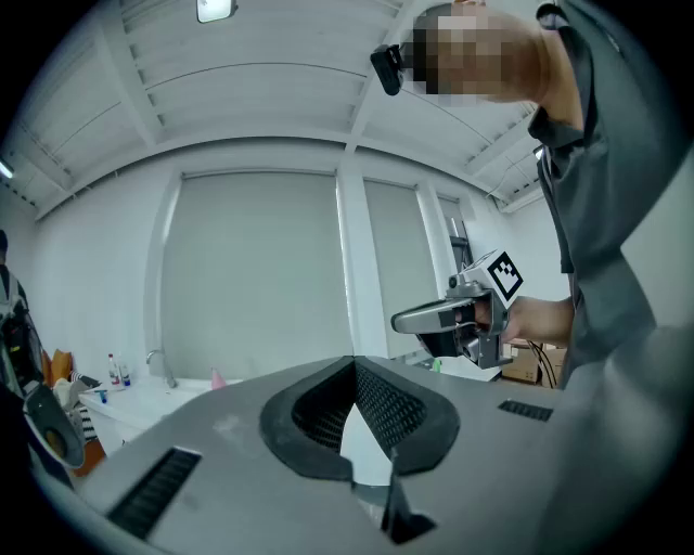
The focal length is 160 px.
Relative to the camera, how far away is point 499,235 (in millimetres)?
1959

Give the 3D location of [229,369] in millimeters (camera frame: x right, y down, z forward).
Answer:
(-880, 667, 952)

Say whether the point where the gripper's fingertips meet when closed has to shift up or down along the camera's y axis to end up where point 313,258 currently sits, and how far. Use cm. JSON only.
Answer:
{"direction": "up", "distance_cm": 21.4}

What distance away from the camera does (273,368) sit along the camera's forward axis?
105.1 cm

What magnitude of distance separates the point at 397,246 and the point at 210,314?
168.8cm

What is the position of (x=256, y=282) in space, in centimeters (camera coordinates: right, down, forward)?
(-69.6, 3.0, 113.1)

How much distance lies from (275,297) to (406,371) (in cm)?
121.7

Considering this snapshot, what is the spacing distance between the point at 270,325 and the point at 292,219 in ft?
2.862

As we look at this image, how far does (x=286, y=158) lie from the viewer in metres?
1.252

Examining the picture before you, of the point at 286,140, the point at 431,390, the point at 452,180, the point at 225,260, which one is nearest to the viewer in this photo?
the point at 431,390

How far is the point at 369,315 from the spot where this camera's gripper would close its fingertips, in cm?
107.6

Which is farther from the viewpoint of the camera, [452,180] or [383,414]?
[452,180]

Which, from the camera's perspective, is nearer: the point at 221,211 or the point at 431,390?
the point at 431,390

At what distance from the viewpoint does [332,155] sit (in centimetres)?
131.0

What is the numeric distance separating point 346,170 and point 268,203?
2.497 feet

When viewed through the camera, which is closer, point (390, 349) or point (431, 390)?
point (431, 390)

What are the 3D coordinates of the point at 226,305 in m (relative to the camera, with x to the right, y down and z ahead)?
(-0.909, 0.197, 1.035)

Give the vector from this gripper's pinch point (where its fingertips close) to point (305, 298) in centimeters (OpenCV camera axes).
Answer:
(-34.4, 10.1, 110.7)

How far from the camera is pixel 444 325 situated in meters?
0.184

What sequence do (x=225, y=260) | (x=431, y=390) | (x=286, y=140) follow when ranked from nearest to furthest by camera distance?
(x=431, y=390), (x=225, y=260), (x=286, y=140)

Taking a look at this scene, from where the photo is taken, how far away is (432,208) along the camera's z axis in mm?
1600

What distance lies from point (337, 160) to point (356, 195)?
451 mm

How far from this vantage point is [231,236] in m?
1.125

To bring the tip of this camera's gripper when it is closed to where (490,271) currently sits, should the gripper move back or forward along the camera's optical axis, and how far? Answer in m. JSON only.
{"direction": "forward", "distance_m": 0.065}

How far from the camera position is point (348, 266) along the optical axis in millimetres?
1271

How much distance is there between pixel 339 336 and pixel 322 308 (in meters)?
0.261

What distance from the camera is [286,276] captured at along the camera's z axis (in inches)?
47.41
